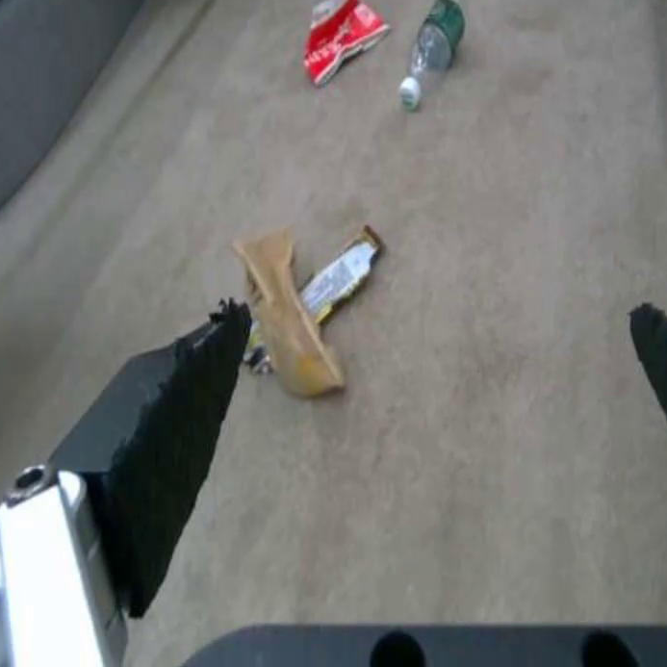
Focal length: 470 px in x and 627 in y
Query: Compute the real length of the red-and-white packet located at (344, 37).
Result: 147 millimeters.
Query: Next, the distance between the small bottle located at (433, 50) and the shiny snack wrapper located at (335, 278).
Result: 339 millimeters.
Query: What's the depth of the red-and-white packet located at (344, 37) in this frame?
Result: 844 millimeters.
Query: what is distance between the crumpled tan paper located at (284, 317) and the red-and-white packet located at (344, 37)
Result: 531 millimeters.
